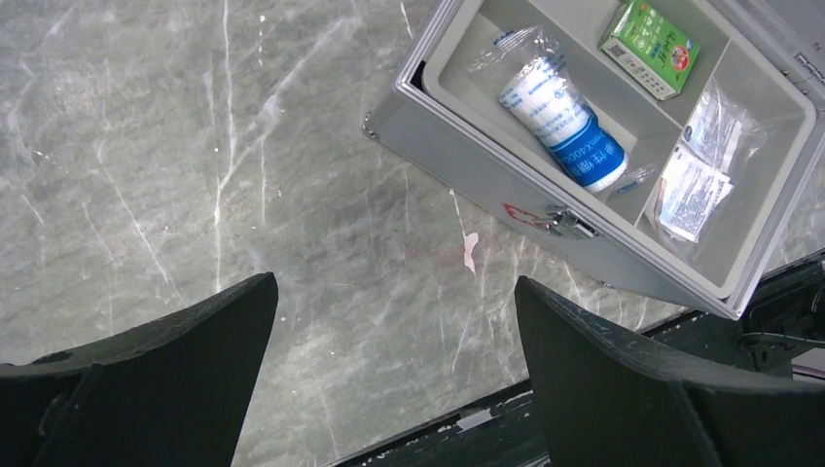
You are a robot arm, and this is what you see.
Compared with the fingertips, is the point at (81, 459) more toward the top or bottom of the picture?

The point at (81, 459) is closer to the bottom edge than the fingertips.

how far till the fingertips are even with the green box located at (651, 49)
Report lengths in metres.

Something like 0.166 metres.

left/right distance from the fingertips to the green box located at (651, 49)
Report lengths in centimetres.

14.9 centimetres right or so.

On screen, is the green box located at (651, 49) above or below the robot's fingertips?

The green box located at (651, 49) appears above the robot's fingertips in the 2D image.

